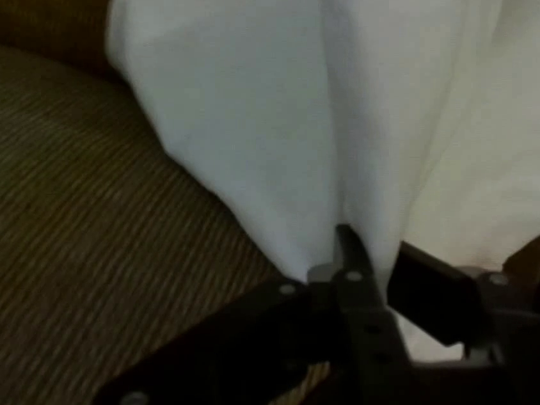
camera to the cloth at pixel (x=251, y=103) distance pls
(Unit: meters) Round it.

0.19

Given pixel (x=75, y=309) and pixel (x=85, y=171), return the one farther from the camera.

pixel (x=85, y=171)

Pixel (x=157, y=297) is how far from the camera, in meters? Round it.

0.18

How far back from the lens is pixel (x=148, y=214), in meters? Round it.

0.20

